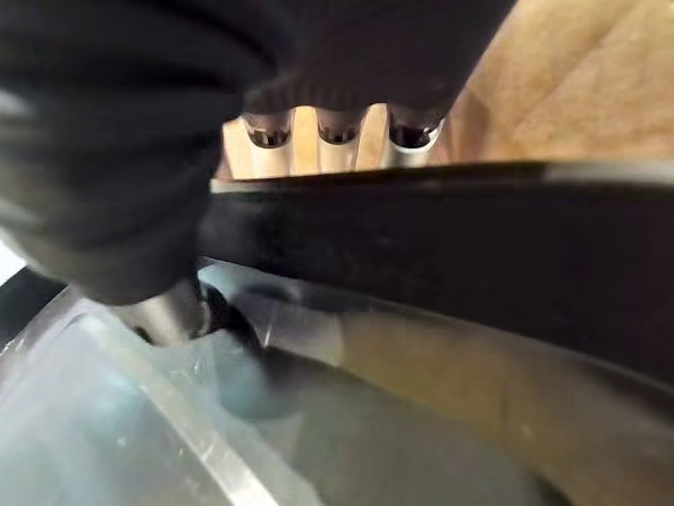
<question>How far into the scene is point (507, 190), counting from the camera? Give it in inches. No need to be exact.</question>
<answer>3 inches</answer>
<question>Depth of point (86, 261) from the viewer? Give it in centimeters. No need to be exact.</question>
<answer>6 centimeters</answer>
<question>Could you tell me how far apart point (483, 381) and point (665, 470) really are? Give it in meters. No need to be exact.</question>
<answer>0.04 meters</answer>
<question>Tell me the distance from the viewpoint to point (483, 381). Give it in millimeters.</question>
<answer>100 millimeters</answer>
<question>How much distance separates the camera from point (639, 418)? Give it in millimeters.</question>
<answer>86 millimeters</answer>
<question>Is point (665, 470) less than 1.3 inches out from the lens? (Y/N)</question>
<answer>N</answer>
